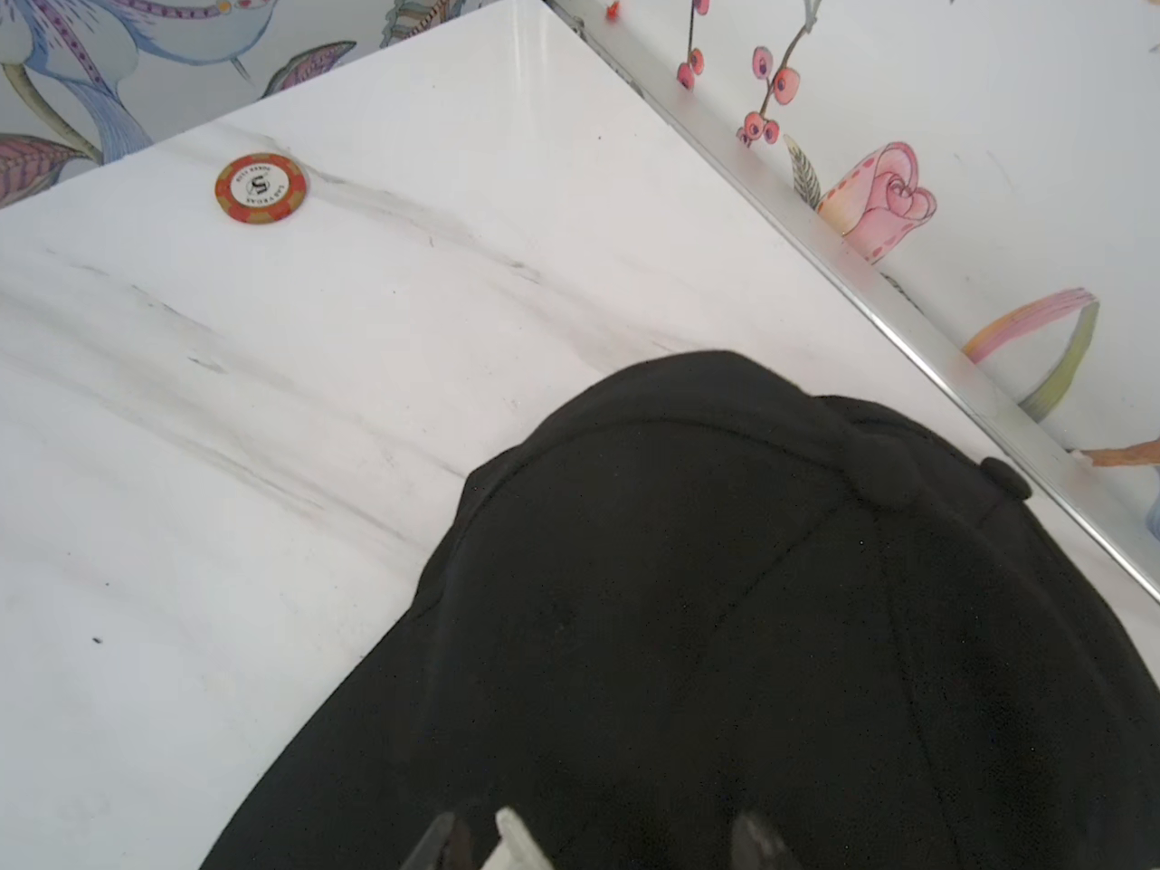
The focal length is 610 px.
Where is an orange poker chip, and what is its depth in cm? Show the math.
Pixel: (260, 186)
Edges: (215, 187), (307, 187)
Apparent size = 307 - 215 = 92 px
Physical size ≈ 4.1 cm
Depth = focal length · physical size / apparent size = 610 · 4.1 / 92 = 27.2 cm
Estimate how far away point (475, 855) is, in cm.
12.1
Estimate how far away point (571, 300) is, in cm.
28.4
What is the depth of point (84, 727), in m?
0.202
